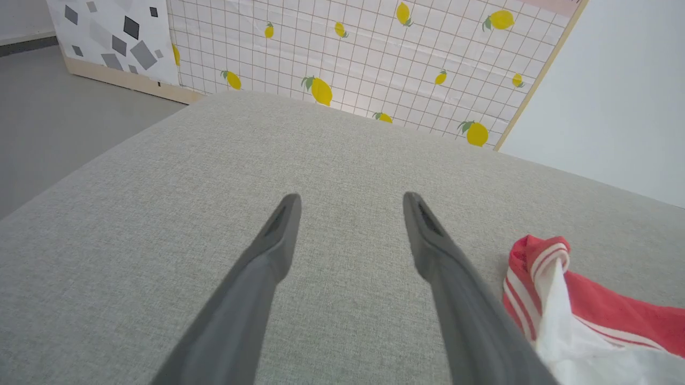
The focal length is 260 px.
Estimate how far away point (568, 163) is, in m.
1.110
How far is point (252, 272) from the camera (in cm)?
7.1
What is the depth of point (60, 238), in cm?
18.5
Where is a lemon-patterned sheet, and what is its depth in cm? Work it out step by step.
Position in the image: (426, 64)
Opposite edges: (179, 74), (539, 74)
Apparent size = 539 - 179 = 360 px
Actual size ≈ 124.7 cm
Distance = focal length × actual size / apparent size = 260 × 124.7 / 360 = 90.1 cm
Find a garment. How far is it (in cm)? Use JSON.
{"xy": [605, 337], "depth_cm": 18.7}
